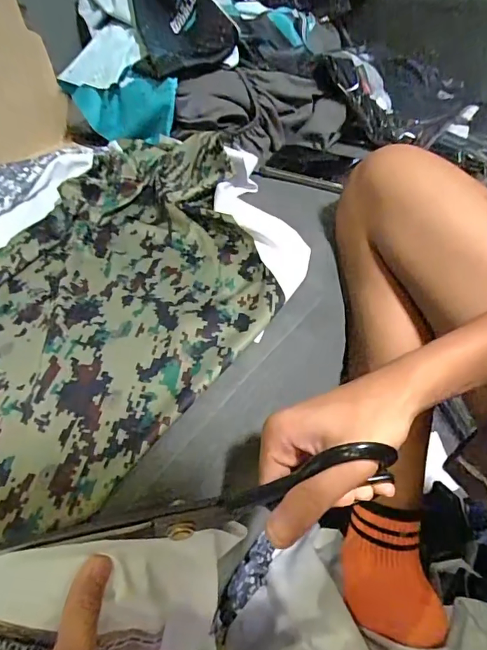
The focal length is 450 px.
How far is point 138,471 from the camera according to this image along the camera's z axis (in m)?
0.300

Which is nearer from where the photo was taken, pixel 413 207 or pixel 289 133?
pixel 413 207

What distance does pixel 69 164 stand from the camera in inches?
21.75

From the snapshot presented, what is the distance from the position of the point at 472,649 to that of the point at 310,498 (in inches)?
13.38

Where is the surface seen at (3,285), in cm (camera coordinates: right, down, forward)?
(-22.0, -3.6, 41.3)

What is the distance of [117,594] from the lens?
0.266 metres

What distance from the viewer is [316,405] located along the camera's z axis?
0.897 feet

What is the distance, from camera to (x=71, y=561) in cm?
25.8

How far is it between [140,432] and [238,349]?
97 millimetres

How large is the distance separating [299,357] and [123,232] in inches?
9.28

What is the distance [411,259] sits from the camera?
1.366ft

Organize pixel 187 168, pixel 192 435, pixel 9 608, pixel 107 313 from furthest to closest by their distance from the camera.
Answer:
pixel 187 168, pixel 107 313, pixel 192 435, pixel 9 608

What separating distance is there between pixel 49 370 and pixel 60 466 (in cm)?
7.9

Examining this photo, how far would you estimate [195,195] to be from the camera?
512mm

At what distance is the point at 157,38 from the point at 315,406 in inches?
20.55

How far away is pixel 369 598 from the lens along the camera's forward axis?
444 mm

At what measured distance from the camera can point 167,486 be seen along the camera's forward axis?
30.2 cm

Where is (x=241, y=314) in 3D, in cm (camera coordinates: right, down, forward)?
(-0.2, -0.9, 38.2)

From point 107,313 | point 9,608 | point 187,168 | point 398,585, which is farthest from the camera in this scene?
point 187,168

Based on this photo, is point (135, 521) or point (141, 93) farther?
point (141, 93)

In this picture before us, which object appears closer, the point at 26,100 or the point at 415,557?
the point at 415,557

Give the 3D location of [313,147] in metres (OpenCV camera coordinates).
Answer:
(0.094, -0.240, 0.609)

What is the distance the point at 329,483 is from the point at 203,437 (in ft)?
0.370
